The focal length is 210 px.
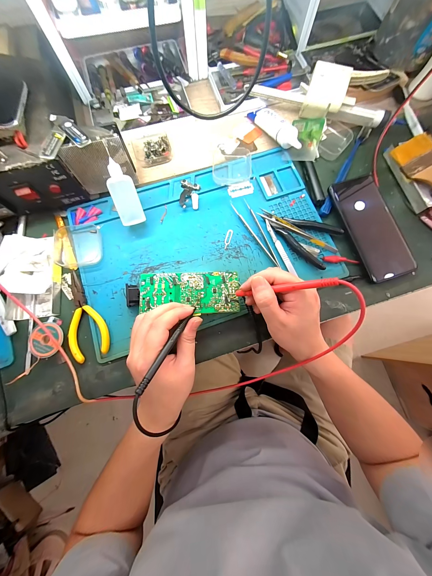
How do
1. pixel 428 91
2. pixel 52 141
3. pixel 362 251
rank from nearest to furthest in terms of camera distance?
pixel 52 141 < pixel 362 251 < pixel 428 91

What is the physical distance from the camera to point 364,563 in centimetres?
17.6

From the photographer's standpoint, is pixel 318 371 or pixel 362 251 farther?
pixel 362 251

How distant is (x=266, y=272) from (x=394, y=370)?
1.098 metres

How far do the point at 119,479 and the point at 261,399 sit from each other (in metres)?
0.301

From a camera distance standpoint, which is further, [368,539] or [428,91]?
[428,91]

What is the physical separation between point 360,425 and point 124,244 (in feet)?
1.360

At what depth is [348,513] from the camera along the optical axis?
227 millimetres

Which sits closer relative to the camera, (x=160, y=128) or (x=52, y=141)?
(x=52, y=141)

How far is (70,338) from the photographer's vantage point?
28.0cm

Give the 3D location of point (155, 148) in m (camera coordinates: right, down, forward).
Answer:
(-0.101, -0.232, 0.342)

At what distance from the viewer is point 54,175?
27.3 cm

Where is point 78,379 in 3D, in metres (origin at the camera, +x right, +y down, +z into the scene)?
(-0.180, 0.120, 0.269)

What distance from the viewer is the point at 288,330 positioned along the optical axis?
0.229m

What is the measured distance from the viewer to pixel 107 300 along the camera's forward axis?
11.69 inches

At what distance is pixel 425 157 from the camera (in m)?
0.317

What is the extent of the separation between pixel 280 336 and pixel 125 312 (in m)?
0.211

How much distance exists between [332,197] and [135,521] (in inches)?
21.58

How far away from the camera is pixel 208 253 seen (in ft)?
1.036

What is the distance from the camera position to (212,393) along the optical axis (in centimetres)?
45.3

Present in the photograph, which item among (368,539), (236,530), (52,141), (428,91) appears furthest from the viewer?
(428,91)

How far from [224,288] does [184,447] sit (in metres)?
0.346

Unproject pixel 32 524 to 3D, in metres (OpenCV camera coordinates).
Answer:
(-0.727, 0.936, 0.813)
